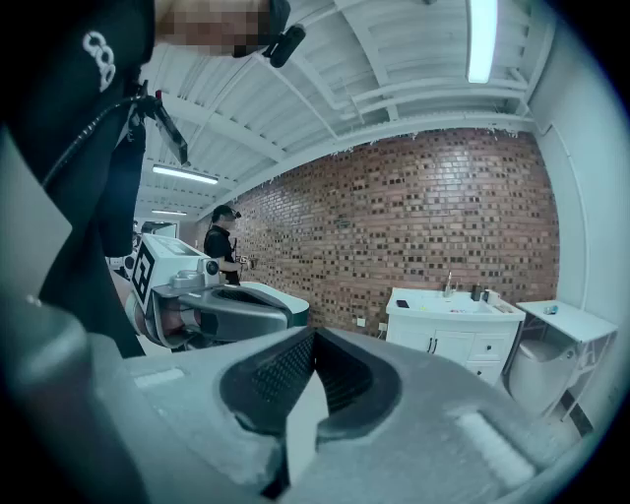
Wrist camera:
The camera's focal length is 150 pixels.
Operator: What's the camera depth reading for point (340, 310)?
Robot: The distance between the lens and point (340, 310) is 145 cm.
Operator: distance camera point (340, 215)
Robot: By my estimate, point (340, 215) is 140 cm from the camera.
Operator: Quick one: depth of point (346, 250)?
Robot: The z-distance from the camera to point (346, 250) is 138 cm.
